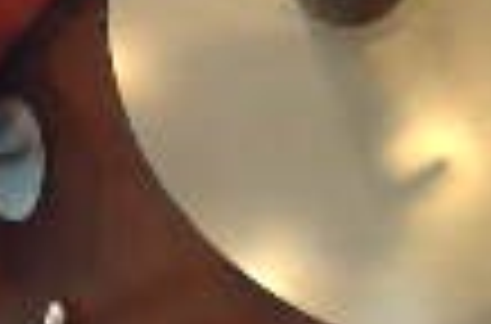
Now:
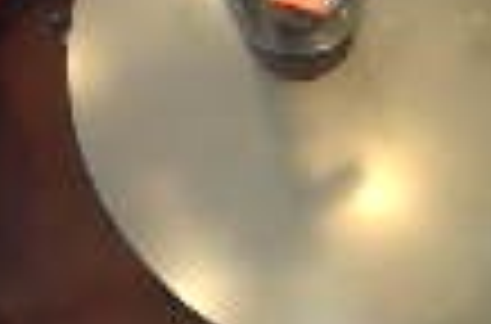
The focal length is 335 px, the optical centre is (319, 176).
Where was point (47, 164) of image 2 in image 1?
[111, 160]
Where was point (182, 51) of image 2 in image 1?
[228, 20]
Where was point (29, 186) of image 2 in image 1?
[95, 184]
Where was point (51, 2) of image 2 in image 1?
[93, 2]
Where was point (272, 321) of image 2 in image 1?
[349, 292]
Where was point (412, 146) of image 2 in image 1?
[484, 106]
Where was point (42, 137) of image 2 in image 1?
[104, 135]
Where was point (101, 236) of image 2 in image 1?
[170, 224]
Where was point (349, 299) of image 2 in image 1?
[429, 269]
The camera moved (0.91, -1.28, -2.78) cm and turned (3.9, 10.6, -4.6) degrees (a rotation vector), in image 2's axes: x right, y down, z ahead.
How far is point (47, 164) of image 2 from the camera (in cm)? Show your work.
Match in image 1: (111, 160)
Lens distortion: too large to triangulate
Depth by eye ≈ 104.0 cm
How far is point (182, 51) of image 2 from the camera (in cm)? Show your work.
Match in image 1: (228, 20)
Lens distortion: too large to triangulate
Depth by eye ≈ 34.5 cm
